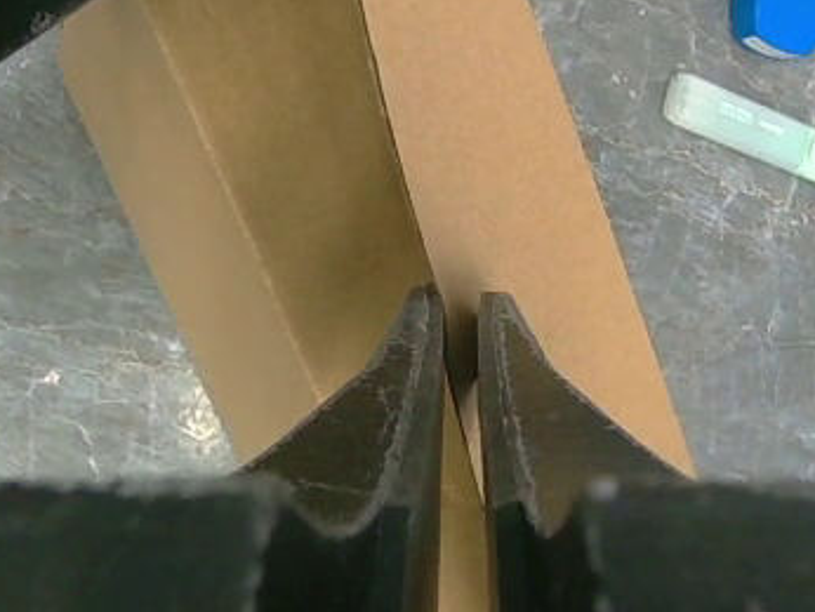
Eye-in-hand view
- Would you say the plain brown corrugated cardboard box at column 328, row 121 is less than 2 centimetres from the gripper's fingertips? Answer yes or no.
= No
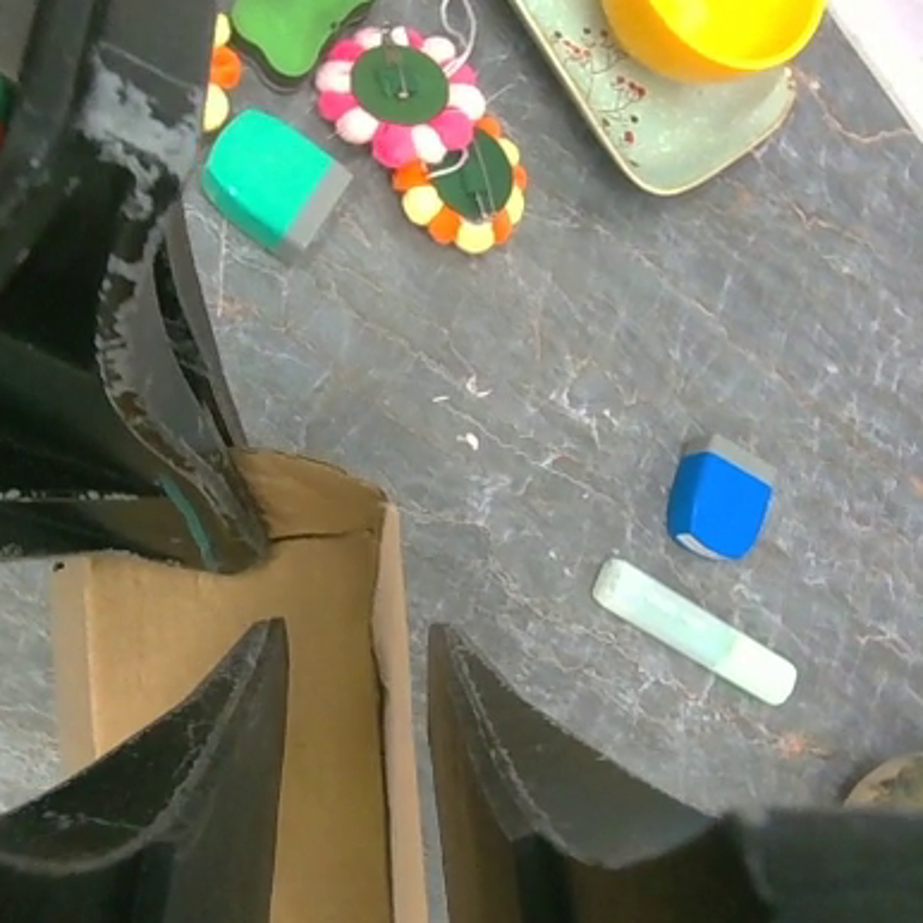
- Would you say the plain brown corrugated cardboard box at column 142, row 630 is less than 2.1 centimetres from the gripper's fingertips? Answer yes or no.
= No
